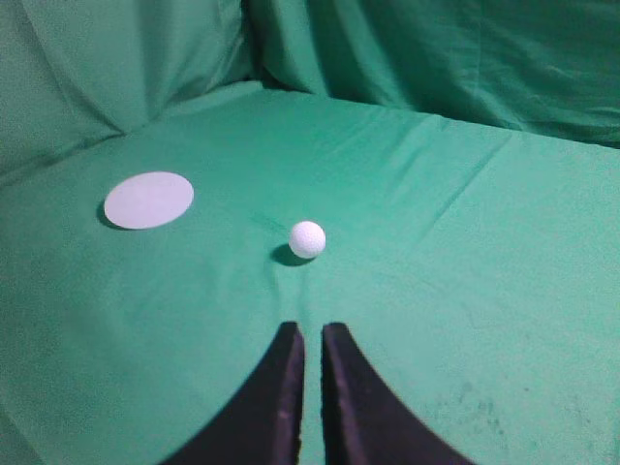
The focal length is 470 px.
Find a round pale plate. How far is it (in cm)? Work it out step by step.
Position in the image: (149, 199)
Opposite edges: (106, 214), (190, 186)
Size in pixels = sqrt((190 - 106)^2 + (214 - 186)^2) = 89 px
Physical size ≈ 11.7 cm
Depth = focal length * physical size / size in pixels = 470 * 11.7 / 89 = 61.8 cm
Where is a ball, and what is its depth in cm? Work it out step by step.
Position in the image: (306, 241)
Opposite edges: (307, 221), (307, 258)
Size in pixels = 258 - 221 = 37 px
Physical size ≈ 4.0 cm
Depth = focal length * physical size / size in pixels = 470 * 4.0 / 37 = 50.8 cm
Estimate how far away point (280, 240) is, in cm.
56.0
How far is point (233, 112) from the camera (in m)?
0.892
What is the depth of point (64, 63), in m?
0.732
